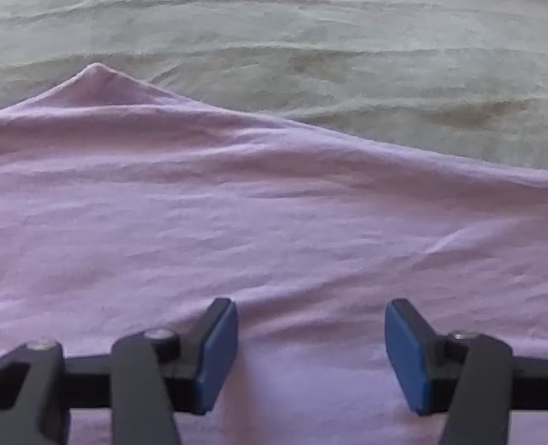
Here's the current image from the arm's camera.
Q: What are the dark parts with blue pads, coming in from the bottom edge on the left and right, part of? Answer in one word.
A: Gripper
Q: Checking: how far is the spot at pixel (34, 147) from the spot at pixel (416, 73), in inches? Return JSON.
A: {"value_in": 8.1}
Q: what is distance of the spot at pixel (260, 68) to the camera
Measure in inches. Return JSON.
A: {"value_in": 10.7}
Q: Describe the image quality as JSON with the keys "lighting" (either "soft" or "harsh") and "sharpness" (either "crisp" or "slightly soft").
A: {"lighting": "soft", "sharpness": "slightly soft"}
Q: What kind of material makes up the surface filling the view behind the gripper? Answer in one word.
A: Fabric
